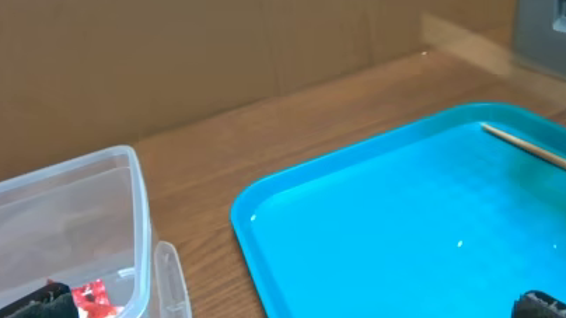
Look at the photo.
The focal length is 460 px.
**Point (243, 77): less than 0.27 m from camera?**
No.

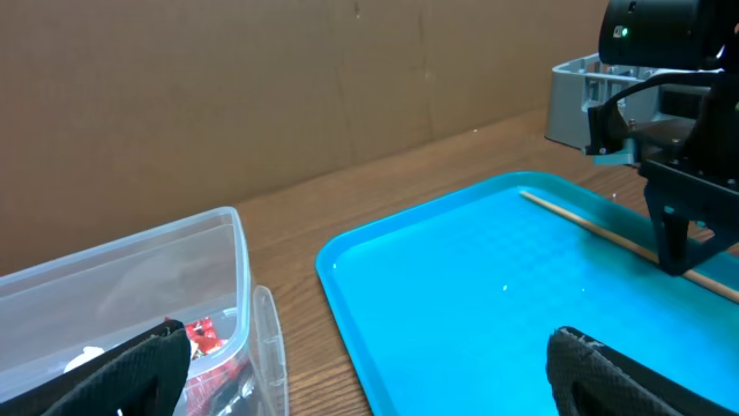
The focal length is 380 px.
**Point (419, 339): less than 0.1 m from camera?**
No.

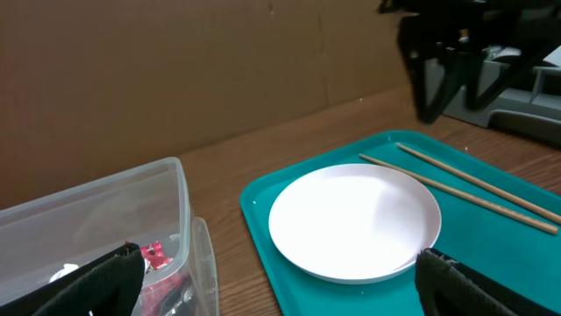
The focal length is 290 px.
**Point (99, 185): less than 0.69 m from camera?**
Yes.

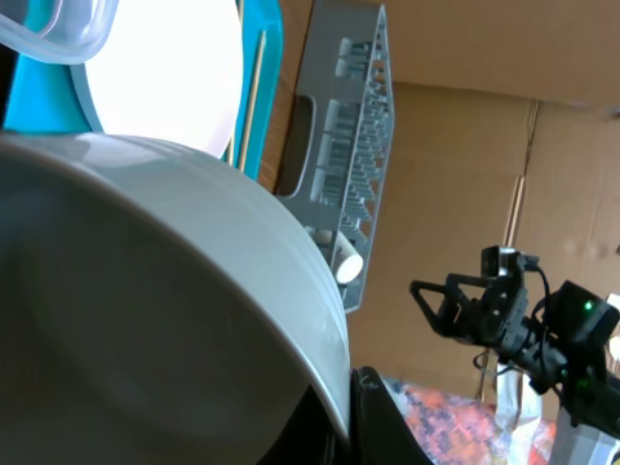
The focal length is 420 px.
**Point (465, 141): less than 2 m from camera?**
Yes.

